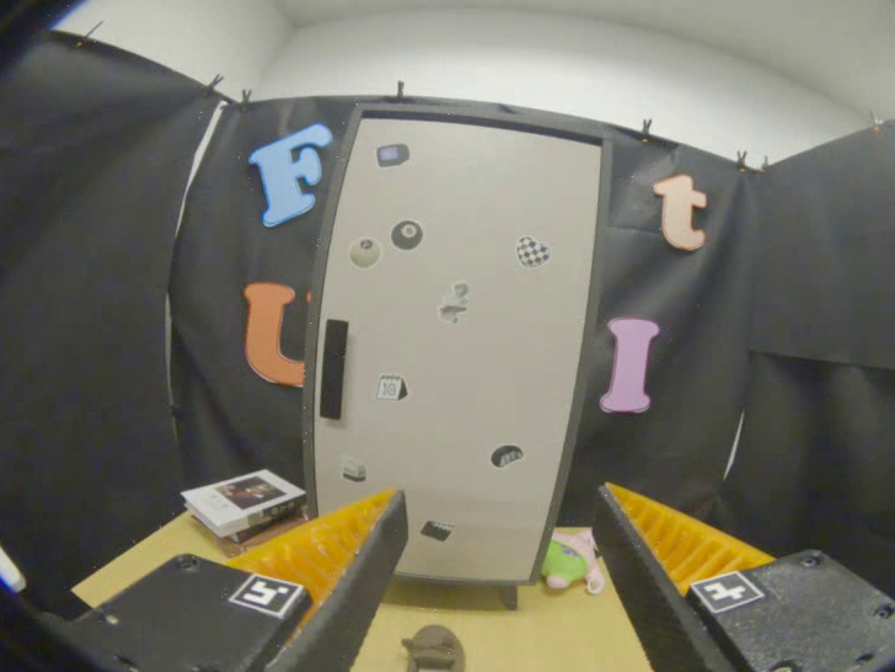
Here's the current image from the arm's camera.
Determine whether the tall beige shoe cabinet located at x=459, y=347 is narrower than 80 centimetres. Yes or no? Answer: yes
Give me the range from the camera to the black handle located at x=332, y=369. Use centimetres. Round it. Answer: 54 centimetres
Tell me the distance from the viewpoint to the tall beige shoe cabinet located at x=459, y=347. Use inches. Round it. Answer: 22 inches
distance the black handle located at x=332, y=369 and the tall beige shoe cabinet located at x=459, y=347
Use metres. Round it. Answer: 0.19 metres
